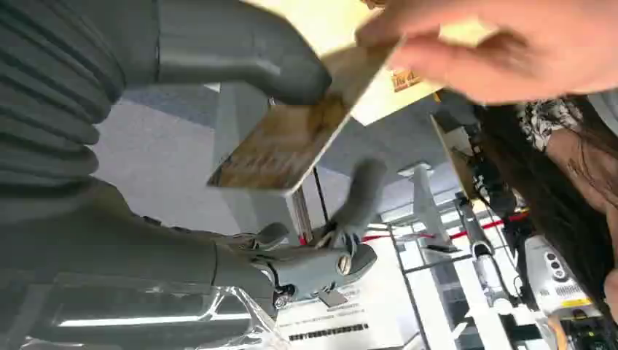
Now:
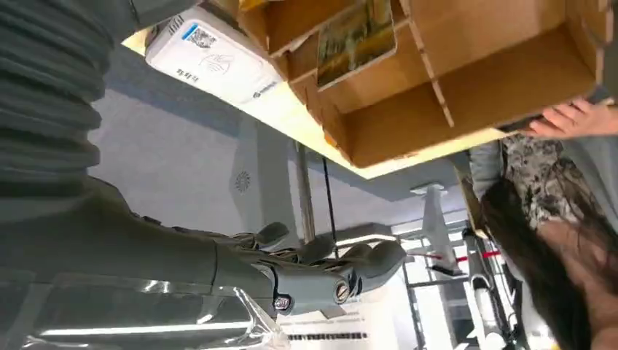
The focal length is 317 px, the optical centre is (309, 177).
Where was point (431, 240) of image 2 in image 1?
[423, 221]
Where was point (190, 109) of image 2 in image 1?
[161, 98]
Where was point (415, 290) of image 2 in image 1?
[411, 276]
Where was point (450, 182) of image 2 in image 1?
[437, 161]
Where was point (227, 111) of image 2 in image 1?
[202, 98]
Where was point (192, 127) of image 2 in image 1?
[166, 119]
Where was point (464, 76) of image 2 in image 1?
out of view
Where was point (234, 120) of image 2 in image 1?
[210, 108]
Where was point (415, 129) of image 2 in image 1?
out of view
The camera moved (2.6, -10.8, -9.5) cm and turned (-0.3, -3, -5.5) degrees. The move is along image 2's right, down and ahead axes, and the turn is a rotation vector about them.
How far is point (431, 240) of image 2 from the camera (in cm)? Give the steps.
Match in image 1: (423, 221)
Lens distortion: small
With the camera's turn undone = (423, 221) rotated by (0.3, 3, 5.5) degrees = (437, 232)
Parallax in y = 232 - 240 = -8 px, too small to triangulate
Depth ≈ 336.0 cm
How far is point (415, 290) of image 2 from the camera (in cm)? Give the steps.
Match in image 1: (411, 276)
Lens distortion: small
With the camera's turn undone = (411, 276) rotated by (0.3, 3, 5.5) degrees = (419, 286)
Parallax in x = 419 - 415 = 4 px, too small to triangulate
Depth ≈ 509.1 cm
